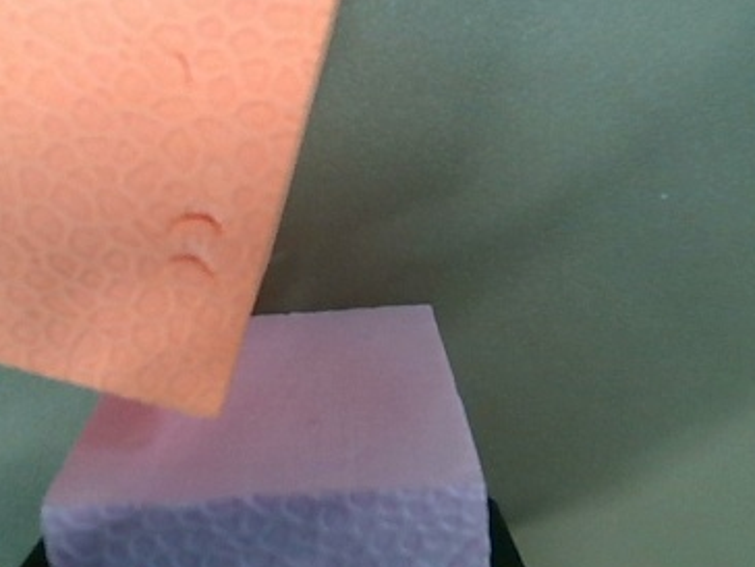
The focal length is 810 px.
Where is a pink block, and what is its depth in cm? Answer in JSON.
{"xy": [276, 561], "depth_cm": 11.0}
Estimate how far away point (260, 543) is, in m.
0.109
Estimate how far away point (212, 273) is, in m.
0.095
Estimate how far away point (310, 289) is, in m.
0.160
